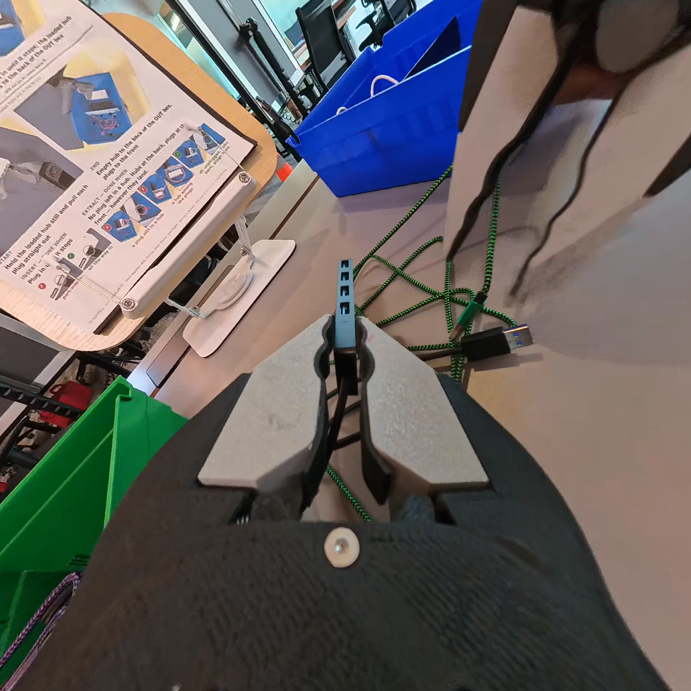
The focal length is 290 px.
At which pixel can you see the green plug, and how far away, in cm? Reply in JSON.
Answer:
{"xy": [467, 317], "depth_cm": 19.9}

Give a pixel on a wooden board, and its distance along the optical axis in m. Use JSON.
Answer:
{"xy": [265, 153], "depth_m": 0.363}

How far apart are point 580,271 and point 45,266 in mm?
475

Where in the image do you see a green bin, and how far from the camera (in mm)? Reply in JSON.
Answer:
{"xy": [56, 486], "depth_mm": 257}

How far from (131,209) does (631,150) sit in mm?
410

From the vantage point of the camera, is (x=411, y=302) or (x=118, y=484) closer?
(x=118, y=484)

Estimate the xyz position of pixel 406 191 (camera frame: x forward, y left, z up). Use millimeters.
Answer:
(354, -74, 188)

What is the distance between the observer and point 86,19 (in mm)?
312

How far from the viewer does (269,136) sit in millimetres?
363

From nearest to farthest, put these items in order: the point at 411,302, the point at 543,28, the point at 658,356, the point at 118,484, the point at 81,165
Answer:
the point at 543,28 < the point at 658,356 < the point at 118,484 < the point at 411,302 < the point at 81,165

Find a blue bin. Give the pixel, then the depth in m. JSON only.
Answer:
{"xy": [377, 123], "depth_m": 0.302}

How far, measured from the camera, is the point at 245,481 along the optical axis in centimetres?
6.4

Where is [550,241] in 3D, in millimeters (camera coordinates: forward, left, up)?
(133, -94, 48)

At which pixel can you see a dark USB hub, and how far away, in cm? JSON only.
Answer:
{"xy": [344, 294], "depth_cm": 17.4}

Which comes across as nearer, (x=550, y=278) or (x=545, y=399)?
(x=545, y=399)

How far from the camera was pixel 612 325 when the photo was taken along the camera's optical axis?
0.157 meters

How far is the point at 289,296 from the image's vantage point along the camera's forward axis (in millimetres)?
379

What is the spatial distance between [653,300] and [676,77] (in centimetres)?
10.3

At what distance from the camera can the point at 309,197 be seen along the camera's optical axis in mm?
537

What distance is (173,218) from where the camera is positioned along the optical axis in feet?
1.077

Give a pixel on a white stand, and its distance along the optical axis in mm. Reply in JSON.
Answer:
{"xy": [239, 294], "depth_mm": 454}

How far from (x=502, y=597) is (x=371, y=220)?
0.374m

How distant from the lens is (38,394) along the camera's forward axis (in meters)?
0.600
